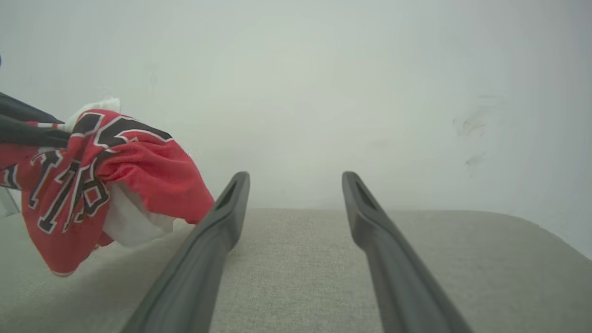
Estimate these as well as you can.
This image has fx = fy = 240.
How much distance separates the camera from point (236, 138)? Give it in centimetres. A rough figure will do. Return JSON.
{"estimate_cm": 58}
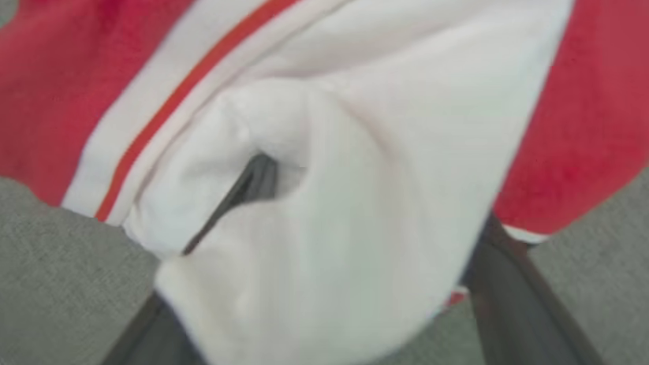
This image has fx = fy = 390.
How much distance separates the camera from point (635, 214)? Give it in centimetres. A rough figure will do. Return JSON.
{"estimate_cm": 13}
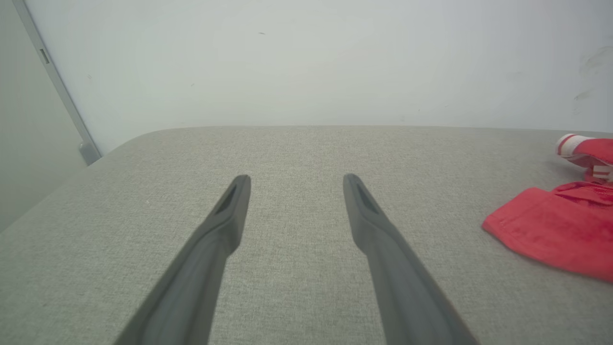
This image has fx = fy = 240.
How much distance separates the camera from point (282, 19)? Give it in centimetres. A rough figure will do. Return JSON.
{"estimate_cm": 55}
